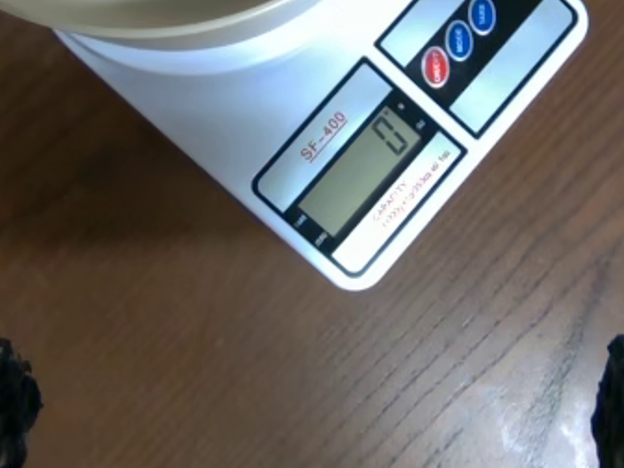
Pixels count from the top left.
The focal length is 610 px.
What forward distance along the gripper's pointing direction separates the fingertips from the white scale at [363, 104] in cm?
Answer: 15cm
